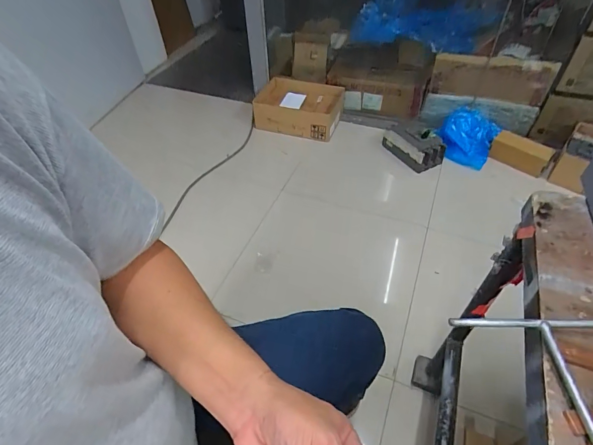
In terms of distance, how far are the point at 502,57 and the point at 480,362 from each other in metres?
1.135

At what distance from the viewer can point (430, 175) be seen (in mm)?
1492

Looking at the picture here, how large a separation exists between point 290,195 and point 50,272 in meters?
1.313

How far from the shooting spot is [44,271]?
0.671ft

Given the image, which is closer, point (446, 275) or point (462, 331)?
point (462, 331)

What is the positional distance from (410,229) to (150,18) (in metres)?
2.038

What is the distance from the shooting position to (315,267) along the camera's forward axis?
1545 mm

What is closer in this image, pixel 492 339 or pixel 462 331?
pixel 462 331

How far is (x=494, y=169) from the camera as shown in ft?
4.781

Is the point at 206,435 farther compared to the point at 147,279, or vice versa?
the point at 206,435

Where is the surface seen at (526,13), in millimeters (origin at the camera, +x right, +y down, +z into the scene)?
(1304, -1184, 2046)

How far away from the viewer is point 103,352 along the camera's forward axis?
0.801 ft

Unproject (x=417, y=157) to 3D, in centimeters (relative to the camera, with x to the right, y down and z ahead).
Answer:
(50.2, -27.1, 149.6)

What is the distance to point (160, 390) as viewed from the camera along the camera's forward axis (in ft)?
1.098

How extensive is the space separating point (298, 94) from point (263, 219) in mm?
605

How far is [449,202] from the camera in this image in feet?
4.624

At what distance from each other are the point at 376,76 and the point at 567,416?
1569 mm

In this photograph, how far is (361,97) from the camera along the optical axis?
1753mm

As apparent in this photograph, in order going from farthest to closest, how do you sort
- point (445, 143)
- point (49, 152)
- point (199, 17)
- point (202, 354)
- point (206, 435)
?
point (199, 17), point (445, 143), point (206, 435), point (202, 354), point (49, 152)

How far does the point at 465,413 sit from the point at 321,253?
2.527 feet

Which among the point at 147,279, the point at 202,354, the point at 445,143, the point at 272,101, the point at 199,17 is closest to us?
the point at 202,354

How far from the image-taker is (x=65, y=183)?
9.41 inches

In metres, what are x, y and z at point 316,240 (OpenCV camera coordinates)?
(0.084, 0.077, 1.520)
